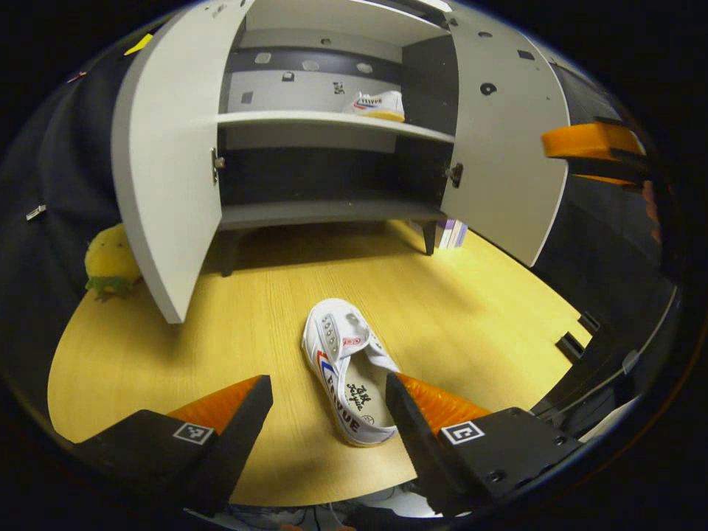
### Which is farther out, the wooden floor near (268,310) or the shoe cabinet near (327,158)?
It would be the shoe cabinet.

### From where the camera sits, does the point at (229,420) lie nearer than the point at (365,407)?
yes

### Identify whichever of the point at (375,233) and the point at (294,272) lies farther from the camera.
Farther: the point at (375,233)

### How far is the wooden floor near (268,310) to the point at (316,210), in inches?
Looks like 8.1 inches.

